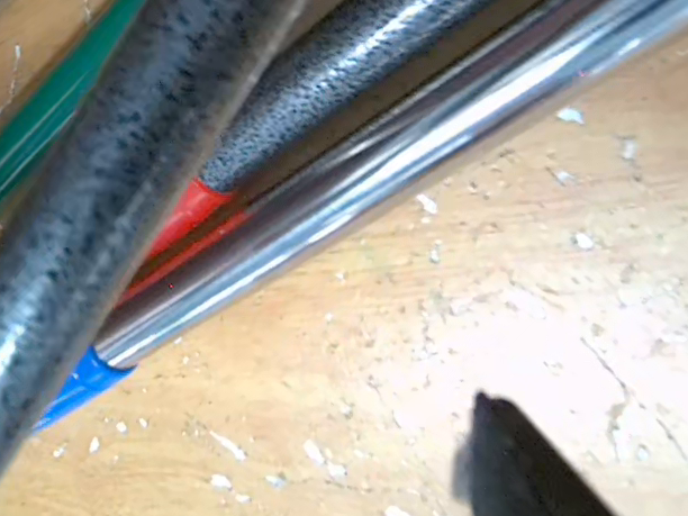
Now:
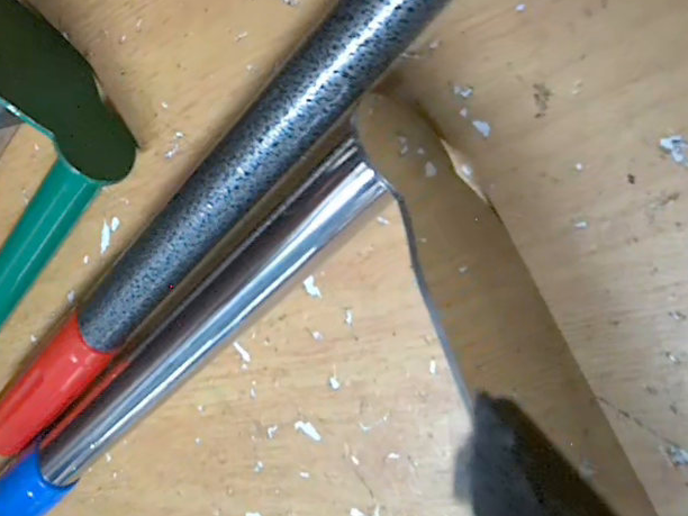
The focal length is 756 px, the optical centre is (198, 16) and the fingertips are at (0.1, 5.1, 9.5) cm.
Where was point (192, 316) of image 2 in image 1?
[374, 148]
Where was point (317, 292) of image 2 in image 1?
[575, 117]
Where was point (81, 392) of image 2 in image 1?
[169, 252]
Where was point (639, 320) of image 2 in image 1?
out of view
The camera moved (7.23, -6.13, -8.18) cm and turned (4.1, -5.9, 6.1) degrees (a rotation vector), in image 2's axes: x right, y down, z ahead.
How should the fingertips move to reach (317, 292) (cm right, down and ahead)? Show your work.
Same point in image 1: (575, 117)
Lens distortion: small
With the camera's turn undone = (575, 117) rotated by (-4.1, 5.9, -6.1) degrees = (695, 132)
Shift in x = 695 - 317 = 378 px
Pixels from centre = 695 - 198 = 497 px
Depth = (focal length * move right - pixels from centre * move ahead) / shift = (756 * 7.23 - 497 * (-8.18)) / 378 = (5465.88 - (-4065.46)) / 378 = 9531.34 / 378 = 25.2 cm
Right of the camera ≈ 3.9 cm
Down from the camera ≈ 8.6 cm
Offset = (right, down, depth) - fingertips = (3.9, 8.6, 25.2) - (0.1, 5.1, 9.5) = (3.8, 3.5, 15.7) cm
Between the fingers? no
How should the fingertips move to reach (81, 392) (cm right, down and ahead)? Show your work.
Same point in image 1: (169, 252)
Lens distortion: small
With the camera's turn undone = (169, 252) rotated by (-4.1, 5.9, -6.1) degrees = (276, 311)
Shift in x = 276 - 81 = 195 px
Pixels from centre = 276 - 198 = 78 px
Depth = (focal length * move right - pixels from centre * move ahead) / shift = (756 * 7.23 - 78 * (-8.18)) / 195 = (5465.88 - (-638.04)) / 195 = 6103.92 / 195 = 31.3 cm
Right of the camera ≈ -4.9 cm
Down from the camera ≈ 14.6 cm
Offset = (right, down, depth) - fingertips = (-4.9, 14.6, 31.3) - (0.1, 5.1, 9.5) = (-5.0, 9.5, 21.8) cm
Between the fingers? no
